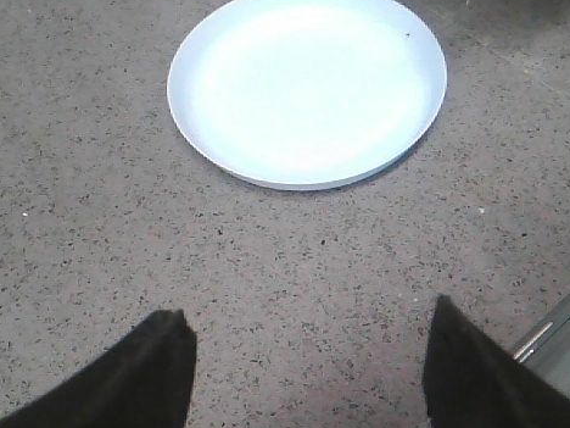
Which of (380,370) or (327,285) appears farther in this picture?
(327,285)

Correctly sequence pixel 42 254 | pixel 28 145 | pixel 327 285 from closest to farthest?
pixel 327 285
pixel 42 254
pixel 28 145

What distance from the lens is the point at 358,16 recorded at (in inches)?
17.16

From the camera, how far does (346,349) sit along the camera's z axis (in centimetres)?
31.0

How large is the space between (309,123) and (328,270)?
0.106 m

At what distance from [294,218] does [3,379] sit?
0.177 m

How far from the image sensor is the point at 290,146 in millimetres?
381

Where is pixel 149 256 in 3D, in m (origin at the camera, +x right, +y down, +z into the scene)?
(-0.079, 0.025, 0.352)

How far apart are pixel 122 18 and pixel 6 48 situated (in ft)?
0.289

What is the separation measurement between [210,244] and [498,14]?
0.274 m

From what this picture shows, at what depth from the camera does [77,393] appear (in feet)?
0.279

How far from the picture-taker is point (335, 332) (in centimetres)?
31.6

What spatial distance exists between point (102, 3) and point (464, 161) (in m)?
0.312

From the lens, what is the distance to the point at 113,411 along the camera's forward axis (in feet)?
0.282

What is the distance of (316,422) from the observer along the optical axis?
0.956ft

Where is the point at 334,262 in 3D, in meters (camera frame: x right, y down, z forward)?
(0.028, 0.028, 0.338)

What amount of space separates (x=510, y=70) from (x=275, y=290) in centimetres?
22.6

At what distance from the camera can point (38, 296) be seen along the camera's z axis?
0.344m

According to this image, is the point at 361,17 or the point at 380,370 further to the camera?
the point at 361,17

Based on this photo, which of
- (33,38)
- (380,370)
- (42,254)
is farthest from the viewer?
(33,38)

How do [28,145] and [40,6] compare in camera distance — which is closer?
[28,145]

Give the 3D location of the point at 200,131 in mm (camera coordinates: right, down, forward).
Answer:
(-54, -53, 387)

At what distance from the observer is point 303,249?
345 mm
